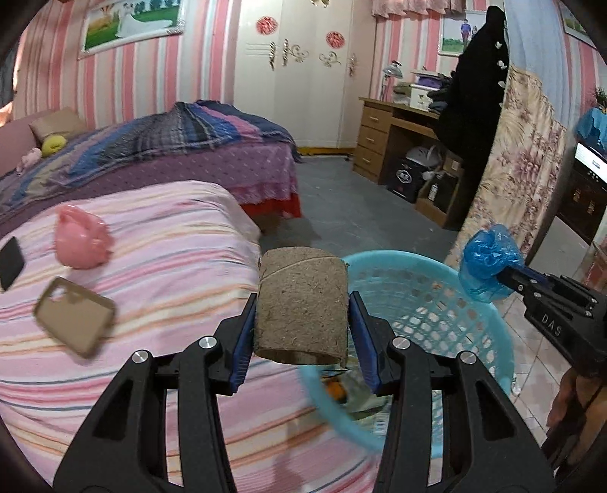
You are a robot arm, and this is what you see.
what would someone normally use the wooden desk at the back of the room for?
it's normally for sitting at to work or study, and for storing things in its drawers.
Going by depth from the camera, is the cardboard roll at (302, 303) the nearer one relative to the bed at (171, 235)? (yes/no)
Yes.
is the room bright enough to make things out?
yes, it's fairly well lit
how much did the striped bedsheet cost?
i can't tell its price from a photo.
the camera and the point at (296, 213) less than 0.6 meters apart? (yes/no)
No.
